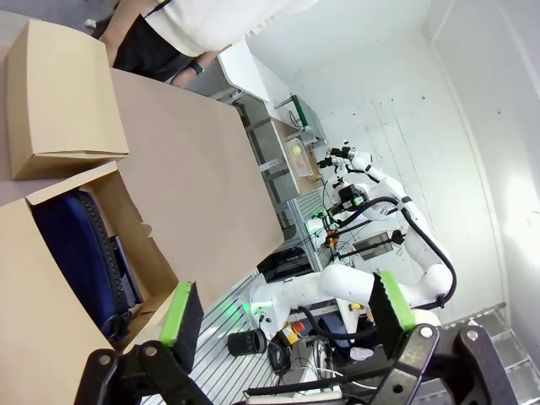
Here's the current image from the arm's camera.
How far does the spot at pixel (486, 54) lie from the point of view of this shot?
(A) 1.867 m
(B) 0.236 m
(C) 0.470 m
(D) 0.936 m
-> (A)
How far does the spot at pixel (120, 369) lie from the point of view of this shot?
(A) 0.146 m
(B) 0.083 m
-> (B)
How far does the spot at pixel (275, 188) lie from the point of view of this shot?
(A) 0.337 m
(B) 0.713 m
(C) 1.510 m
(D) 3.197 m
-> (D)
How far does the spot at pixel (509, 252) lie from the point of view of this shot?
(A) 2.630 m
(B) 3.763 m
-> (A)
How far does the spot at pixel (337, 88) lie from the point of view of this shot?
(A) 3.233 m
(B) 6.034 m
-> (A)
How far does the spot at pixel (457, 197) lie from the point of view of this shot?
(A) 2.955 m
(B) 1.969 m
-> (A)
